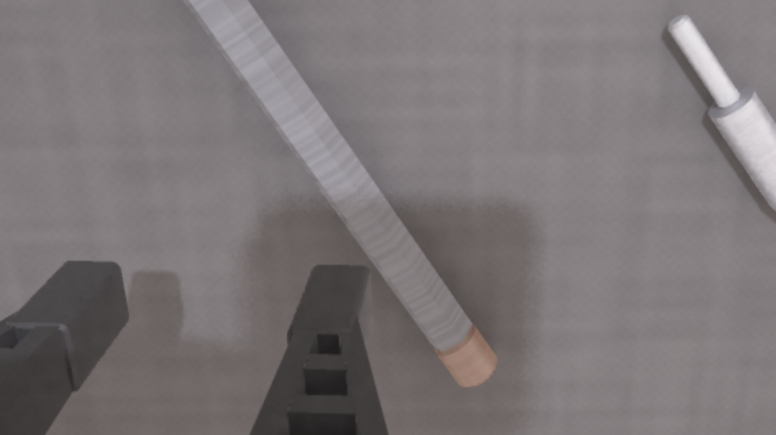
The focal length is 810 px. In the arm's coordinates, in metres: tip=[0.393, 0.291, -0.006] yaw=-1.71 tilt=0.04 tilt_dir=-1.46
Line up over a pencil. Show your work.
Pencil: at (323, 151)
Where the gripper would land: (269, 192)
Offset right in the picture ~ 0.012 m
Offset up in the picture ~ 0.011 m
Picture right, in the arm's axes = (cos(yaw), sin(yaw)) = (cos(-1.71), sin(-1.71)) = (-0.139, -0.990)
Picture up, in the arm's axes = (-sin(yaw), cos(yaw)) = (0.990, -0.139)
Move = offset right * picture right + offset up * picture up = 0.012 * (-0.139, -0.990) + 0.011 * (0.990, -0.139) = (0.009, -0.013) m
Target = tip + move = (0.393, 0.291) + (0.009, -0.013) = (0.402, 0.278) m
Length of the move = sqrt(0.009**2 + (-0.013)**2) = 0.016 m
Lined up already (within 0.02 m)? 0.016 < 0.02, so yes
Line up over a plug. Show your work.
Plug: at (751, 133)
Where the gripper would land: (269, 192)
Offset right in the picture ~ 0.085 m
Offset up in the picture ~ 0.014 m
Picture right, in the arm's axes = (cos(yaw), sin(yaw)) = (cos(-1.71), sin(-1.71)) = (-0.139, -0.990)
Picture up, in the arm's axes = (-sin(yaw), cos(yaw)) = (0.990, -0.139)
Move = offset right * picture right + offset up * picture up = 0.085 * (-0.139, -0.990) + 0.014 * (0.990, -0.139) = (0.002, -0.086) m
Target = tip + move = (0.393, 0.291) + (0.002, -0.086) = (0.395, 0.205) m
Length of the move = sqrt(0.002**2 + (-0.086)**2) = 0.086 m
Lined up already (within 0.02 m)? 0.086 >= 0.02, so no
